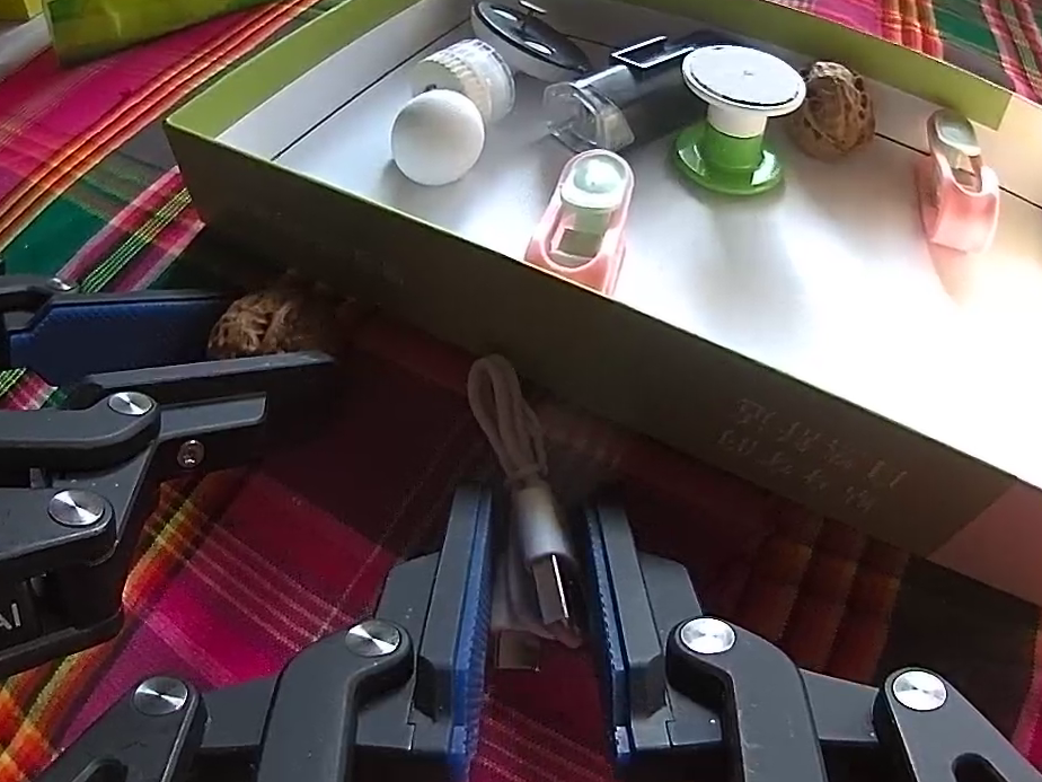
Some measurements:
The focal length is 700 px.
**Question:** Determine the distance from the white egg-shaped ball at pixel (435, 140) to the box at pixel (969, 410).
**Answer:** 15.1 cm

**Question:** Edge to edge, how wide is the white egg-shaped ball?
**Answer:** 2.5 cm

**Question:** I'd like the distance from the camera to the box at pixel (969, 410).
**Answer:** 14.1 cm

**Question:** Give me the range from the camera to the white egg-shaped ball.
**Answer:** 17.7 cm

